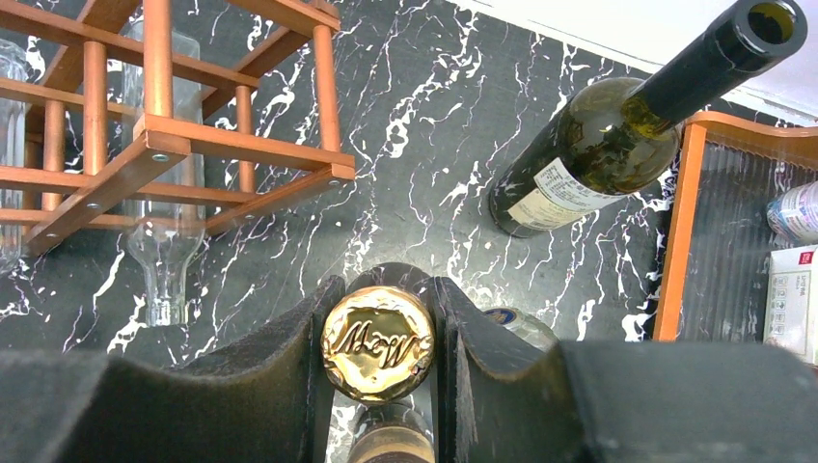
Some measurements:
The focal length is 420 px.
(1) If I draw an arrow from the wine bottle at <603, 149> to the gripper, does it point left or right?
Solution: left
(2) Knock the gold-capped bottle at <379, 330> into the wine bottle at <603, 149>: which way does the wine bottle at <603, 149> go on camera, left or right?
Solution: right
